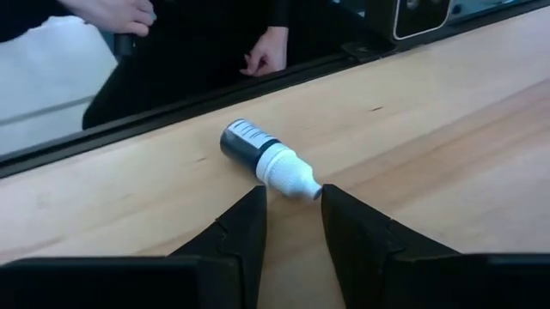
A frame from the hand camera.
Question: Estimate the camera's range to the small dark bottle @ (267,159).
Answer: roughly 106 millimeters

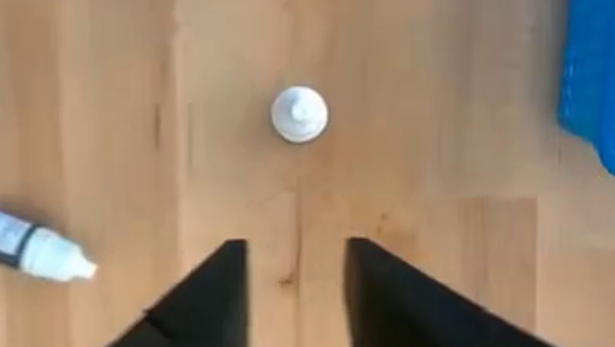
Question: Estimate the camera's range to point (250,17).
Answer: roughly 222 millimeters

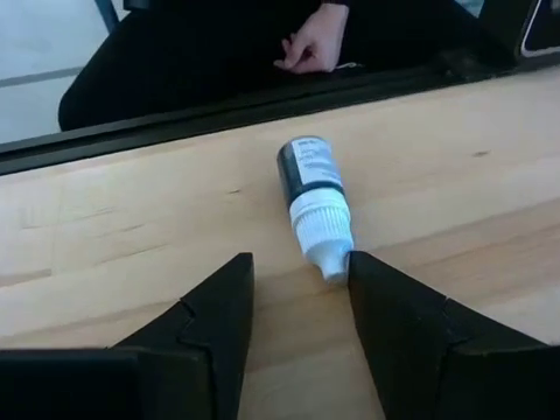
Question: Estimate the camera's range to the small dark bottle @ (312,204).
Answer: roughly 110 millimeters

